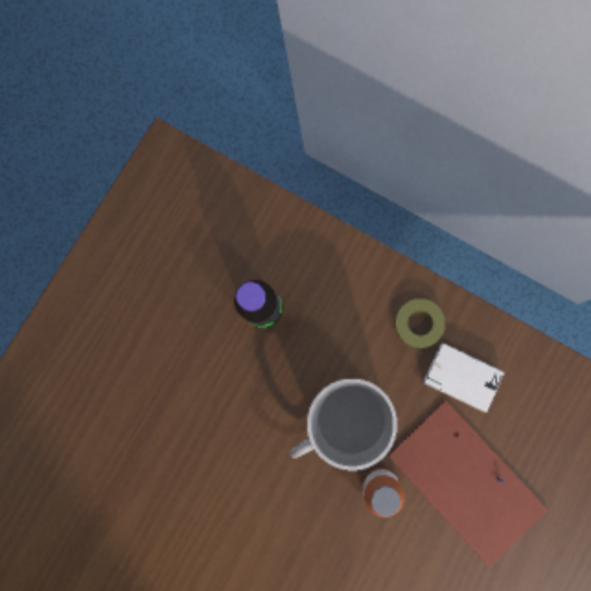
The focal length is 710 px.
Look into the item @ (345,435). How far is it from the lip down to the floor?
Roughly 4.6 inches
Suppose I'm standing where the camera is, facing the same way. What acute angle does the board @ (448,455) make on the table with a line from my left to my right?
Roughly 48°
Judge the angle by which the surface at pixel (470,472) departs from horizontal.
Roughly 0°
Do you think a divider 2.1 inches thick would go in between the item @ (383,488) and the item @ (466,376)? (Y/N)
Y
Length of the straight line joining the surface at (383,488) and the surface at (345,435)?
Roughly 5.0 inches
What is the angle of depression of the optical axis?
Roughly 81°
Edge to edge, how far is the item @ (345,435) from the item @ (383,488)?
Roughly 0.8 inches
